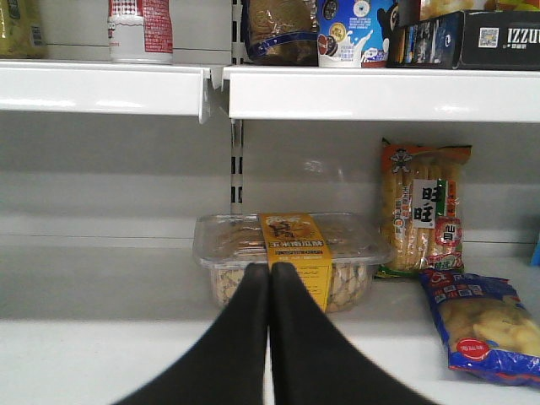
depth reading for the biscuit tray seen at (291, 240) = 19.8 inches
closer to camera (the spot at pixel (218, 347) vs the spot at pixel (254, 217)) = the spot at pixel (218, 347)
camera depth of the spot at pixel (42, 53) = 22.4 inches
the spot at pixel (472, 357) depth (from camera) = 15.9 inches
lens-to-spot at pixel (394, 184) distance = 23.8 inches
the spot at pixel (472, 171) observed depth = 26.0 inches
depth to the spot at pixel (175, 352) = 17.7 inches
